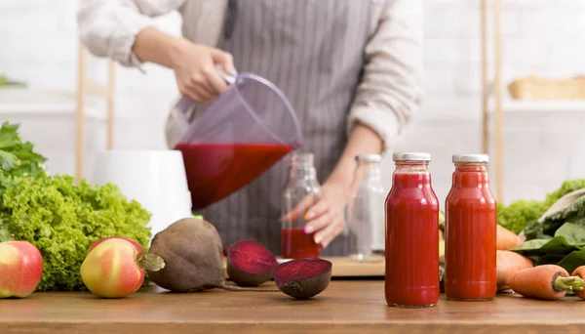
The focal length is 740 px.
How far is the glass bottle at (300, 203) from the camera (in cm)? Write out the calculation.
Endpoints: (300, 152), (300, 258)
True span: about 21.0 cm
Apparent span = 258 - 152 = 106 px
Distance = focal length * true span / apparent span = 740 * 21.0 / 106 = 146.6 cm
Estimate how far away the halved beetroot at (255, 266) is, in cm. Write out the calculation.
Endpoints: (227, 263), (278, 263)
True span: about 7.1 cm
Apparent span = 278 - 227 = 51 px
Distance = focal length * true span / apparent span = 740 * 7.1 / 51 = 103.0 cm
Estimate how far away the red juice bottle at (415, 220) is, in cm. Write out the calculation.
Endpoints: (411, 152), (411, 307)
True span: about 16.9 cm
Apparent span = 307 - 152 = 155 px
Distance = focal length * true span / apparent span = 740 * 16.9 / 155 = 80.7 cm
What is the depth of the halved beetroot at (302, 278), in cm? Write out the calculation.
Endpoints: (273, 277), (331, 277)
True span: about 6.9 cm
Apparent span = 331 - 273 = 58 px
Distance = focal length * true span / apparent span = 740 * 6.9 / 58 = 88.0 cm
